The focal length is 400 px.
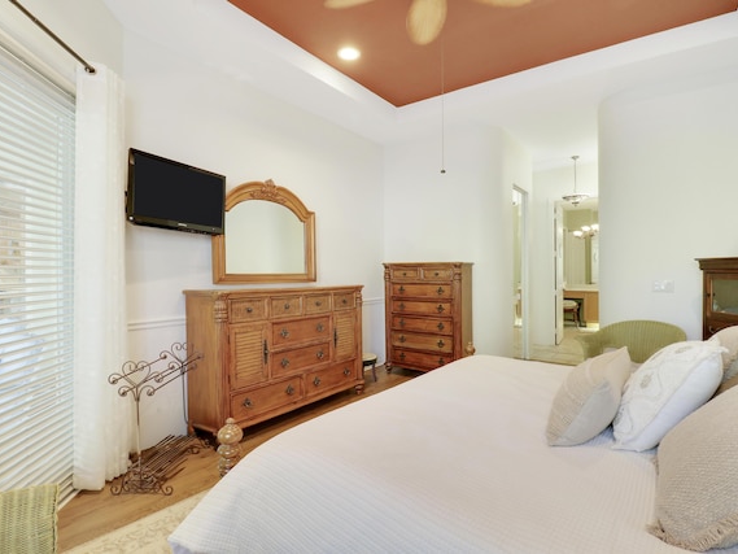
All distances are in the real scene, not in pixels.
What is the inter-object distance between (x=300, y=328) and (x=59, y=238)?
163 cm

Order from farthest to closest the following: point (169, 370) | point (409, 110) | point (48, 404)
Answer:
point (409, 110)
point (169, 370)
point (48, 404)

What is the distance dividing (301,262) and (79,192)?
76.2 inches

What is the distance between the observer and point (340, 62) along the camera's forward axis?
3262 millimetres

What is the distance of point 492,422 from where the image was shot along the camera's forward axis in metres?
1.44

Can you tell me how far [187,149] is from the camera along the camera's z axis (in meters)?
2.84

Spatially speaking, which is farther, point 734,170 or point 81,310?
point 734,170

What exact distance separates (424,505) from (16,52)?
2.36m

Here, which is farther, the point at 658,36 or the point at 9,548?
the point at 658,36

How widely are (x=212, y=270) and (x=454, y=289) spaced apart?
2.27m

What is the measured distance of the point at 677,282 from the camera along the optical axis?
3.26 metres

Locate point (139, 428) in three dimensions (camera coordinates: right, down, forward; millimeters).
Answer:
(-1459, 964, 2498)

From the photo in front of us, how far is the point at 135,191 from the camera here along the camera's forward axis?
237cm

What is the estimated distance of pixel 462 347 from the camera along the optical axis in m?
4.02

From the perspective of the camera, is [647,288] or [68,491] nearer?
[68,491]

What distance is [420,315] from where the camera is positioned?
4139 mm

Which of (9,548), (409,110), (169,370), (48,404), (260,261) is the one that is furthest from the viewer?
(409,110)

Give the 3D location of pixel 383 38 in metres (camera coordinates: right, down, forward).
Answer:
(0.10, -1.76, 2.92)

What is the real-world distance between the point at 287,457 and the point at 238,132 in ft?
9.06

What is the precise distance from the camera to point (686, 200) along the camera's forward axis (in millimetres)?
3195

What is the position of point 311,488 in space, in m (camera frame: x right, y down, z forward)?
(-0.16, 0.58, 1.08)

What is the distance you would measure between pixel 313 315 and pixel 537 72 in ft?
9.15

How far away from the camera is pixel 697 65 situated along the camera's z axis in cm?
300
